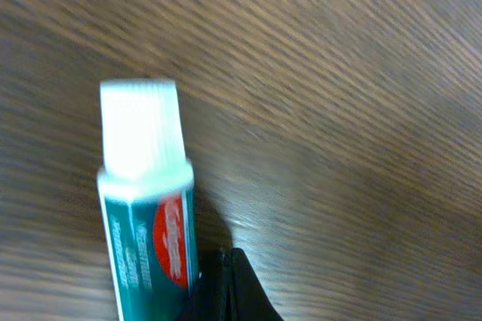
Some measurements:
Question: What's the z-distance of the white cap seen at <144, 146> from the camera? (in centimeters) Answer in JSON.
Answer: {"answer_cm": 7.2}

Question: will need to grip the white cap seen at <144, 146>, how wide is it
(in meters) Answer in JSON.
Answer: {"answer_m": 0.020}

